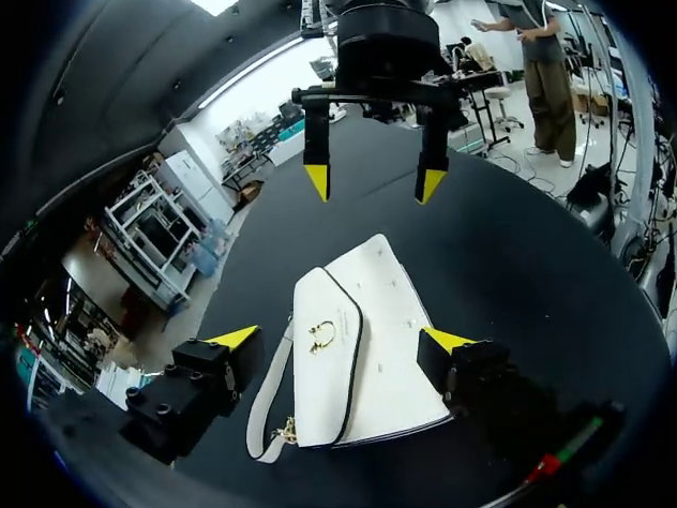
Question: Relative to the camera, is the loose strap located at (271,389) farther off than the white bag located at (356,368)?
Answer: Yes

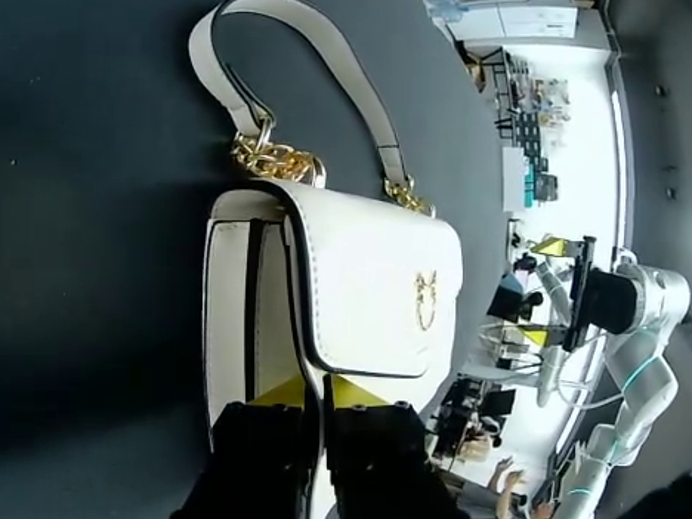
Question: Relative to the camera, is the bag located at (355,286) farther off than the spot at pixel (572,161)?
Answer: No

